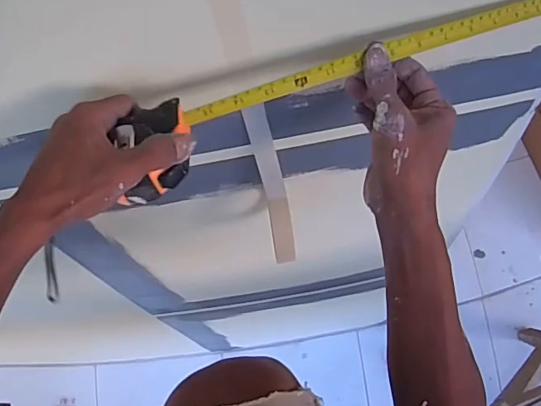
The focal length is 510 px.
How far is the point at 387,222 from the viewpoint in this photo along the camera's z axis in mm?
384

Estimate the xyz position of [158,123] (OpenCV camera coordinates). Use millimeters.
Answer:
(-81, -58, 363)

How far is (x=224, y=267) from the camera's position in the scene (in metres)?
0.961

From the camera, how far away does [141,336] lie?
1.860 metres

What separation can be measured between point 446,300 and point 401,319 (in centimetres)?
4.0

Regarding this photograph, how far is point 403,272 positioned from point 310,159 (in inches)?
8.75

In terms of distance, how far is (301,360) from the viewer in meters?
1.734

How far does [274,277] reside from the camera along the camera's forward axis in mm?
1071

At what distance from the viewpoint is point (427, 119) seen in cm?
38.0

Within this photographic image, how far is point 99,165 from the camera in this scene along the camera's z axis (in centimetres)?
32.3

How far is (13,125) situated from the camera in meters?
0.429

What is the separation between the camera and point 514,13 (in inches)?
15.17

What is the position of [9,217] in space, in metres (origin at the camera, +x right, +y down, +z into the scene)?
(-0.177, 0.014, 0.317)

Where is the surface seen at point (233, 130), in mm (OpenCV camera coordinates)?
(-36, -70, 493)

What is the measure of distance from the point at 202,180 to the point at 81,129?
25.1cm
